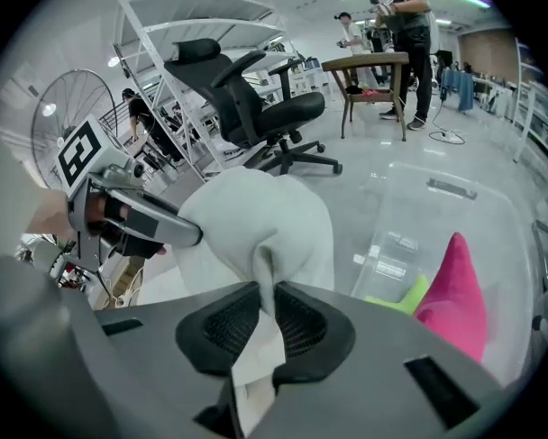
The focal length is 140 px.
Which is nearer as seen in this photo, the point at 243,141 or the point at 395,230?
the point at 395,230

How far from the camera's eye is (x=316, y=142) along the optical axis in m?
0.979

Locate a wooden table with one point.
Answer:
(370, 71)

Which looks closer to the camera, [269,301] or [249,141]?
[269,301]

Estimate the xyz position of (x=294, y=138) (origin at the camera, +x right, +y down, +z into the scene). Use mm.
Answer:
(127, -491, 745)

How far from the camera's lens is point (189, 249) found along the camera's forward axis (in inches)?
5.49

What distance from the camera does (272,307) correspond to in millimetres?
102

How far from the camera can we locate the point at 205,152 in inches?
52.47

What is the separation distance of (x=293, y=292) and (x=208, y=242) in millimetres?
97

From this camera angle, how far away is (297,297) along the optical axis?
77 mm

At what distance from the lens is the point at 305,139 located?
1.292m

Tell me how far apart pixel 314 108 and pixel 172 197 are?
1.429 meters

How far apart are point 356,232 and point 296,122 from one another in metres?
0.521

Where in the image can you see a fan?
(65, 131)

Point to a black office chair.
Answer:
(254,95)

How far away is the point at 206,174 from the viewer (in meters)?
1.349

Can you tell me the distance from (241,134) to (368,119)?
5.126 ft

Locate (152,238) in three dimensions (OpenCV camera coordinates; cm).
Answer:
(-11.6, 2.0, 10.4)

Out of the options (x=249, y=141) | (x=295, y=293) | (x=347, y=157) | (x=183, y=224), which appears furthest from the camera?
(x=347, y=157)

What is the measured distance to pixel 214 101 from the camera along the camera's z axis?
533mm
